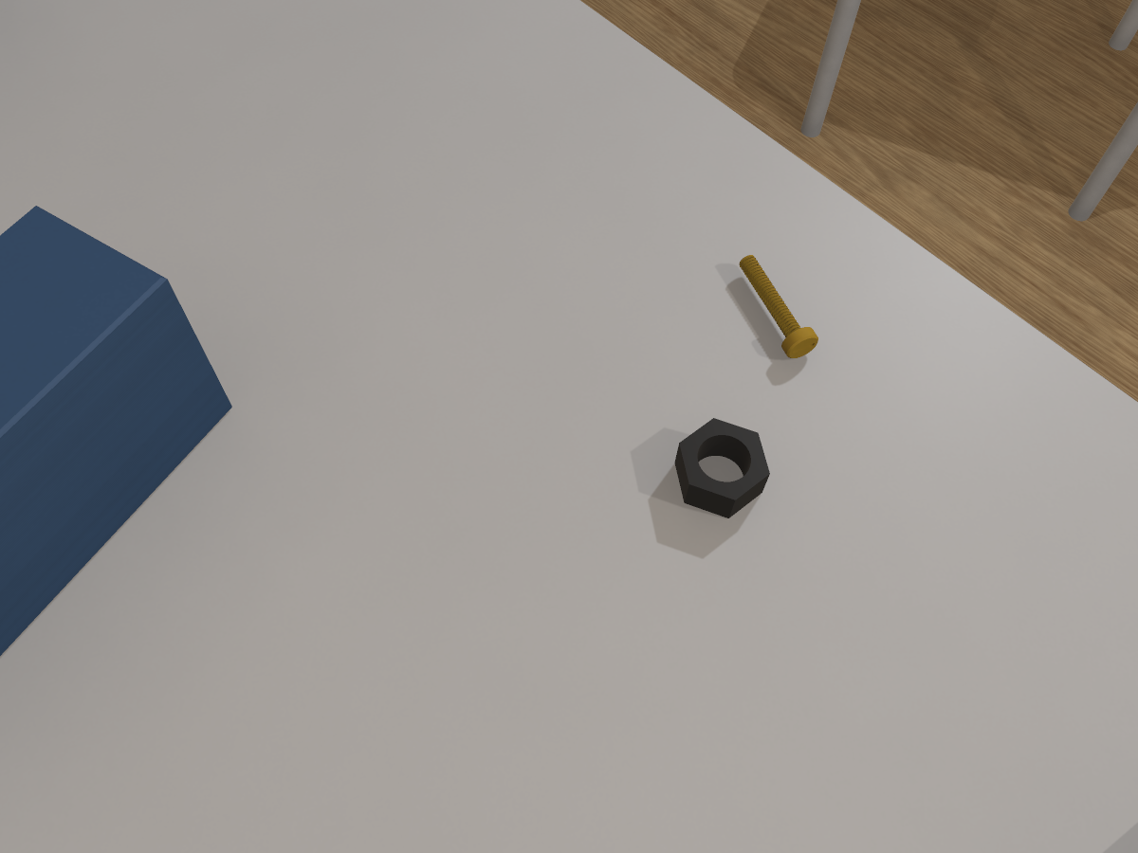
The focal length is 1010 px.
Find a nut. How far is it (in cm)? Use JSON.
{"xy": [730, 448], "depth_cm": 20.3}
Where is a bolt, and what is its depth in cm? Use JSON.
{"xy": [780, 311], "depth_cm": 21.9}
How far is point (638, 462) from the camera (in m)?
0.206
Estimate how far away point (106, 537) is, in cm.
19.3
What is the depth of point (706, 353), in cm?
22.0
